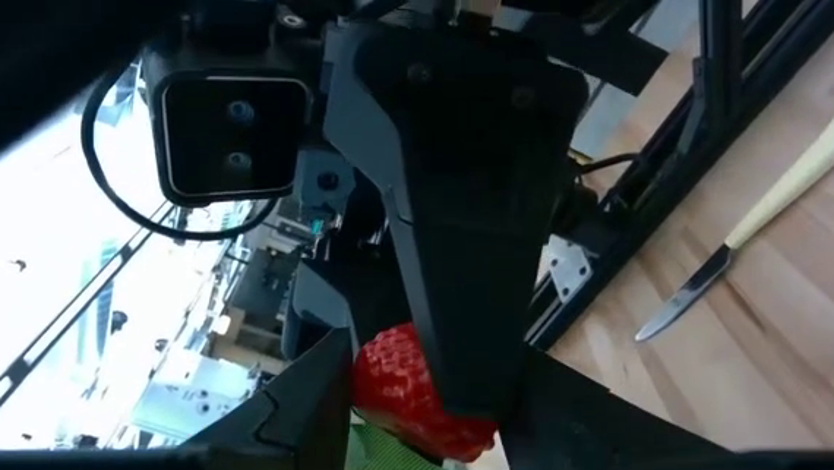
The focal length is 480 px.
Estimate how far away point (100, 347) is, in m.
4.259
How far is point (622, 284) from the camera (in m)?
0.458
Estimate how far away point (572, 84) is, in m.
0.105
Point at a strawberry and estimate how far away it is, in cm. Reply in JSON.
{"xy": [407, 388], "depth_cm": 8.7}
